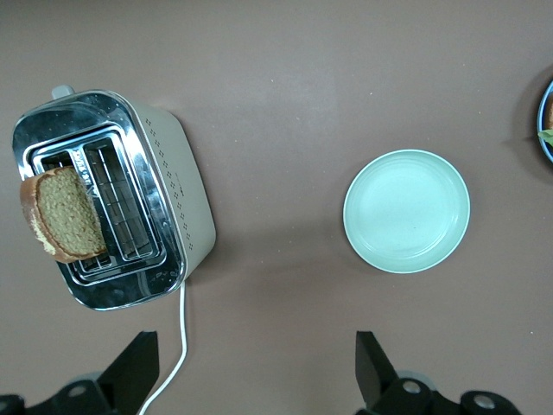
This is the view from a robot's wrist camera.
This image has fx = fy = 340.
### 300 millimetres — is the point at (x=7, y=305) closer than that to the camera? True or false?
false

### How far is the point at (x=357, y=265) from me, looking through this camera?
569 millimetres

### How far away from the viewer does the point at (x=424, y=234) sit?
551 millimetres

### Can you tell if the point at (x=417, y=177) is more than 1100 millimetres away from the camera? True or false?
false

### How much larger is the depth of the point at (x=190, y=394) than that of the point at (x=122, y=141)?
252 millimetres

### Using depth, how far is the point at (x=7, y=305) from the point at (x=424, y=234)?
748 millimetres

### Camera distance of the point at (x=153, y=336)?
152 millimetres

